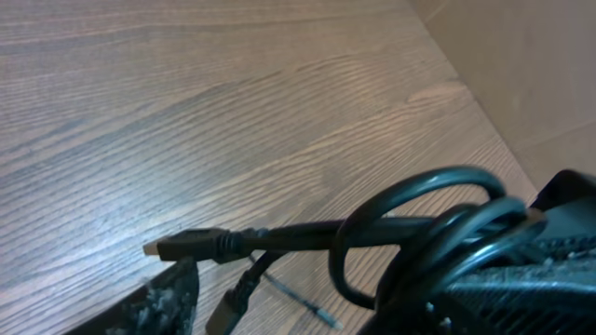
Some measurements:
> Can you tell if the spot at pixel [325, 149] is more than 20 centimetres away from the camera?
yes
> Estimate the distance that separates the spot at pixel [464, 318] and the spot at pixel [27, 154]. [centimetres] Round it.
~35 centimetres
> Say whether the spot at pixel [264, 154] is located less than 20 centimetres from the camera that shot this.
no
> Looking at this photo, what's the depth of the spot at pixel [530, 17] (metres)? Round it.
0.59 metres, roughly.
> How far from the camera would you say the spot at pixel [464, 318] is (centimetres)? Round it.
6 centimetres, roughly.
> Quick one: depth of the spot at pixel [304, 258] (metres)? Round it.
Approximately 0.36 metres.
